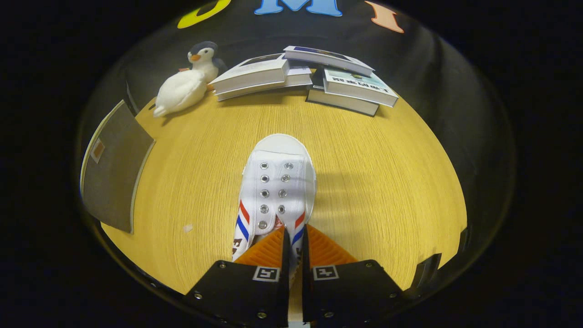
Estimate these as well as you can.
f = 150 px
est. distance the wooden table @ (387, 182) to the white canvas shoe @ (278, 182) - 0.174 m
depth reading for the wooden table @ (387, 182) - 0.207 m
pixel (200, 78) depth estimate - 0.265 m
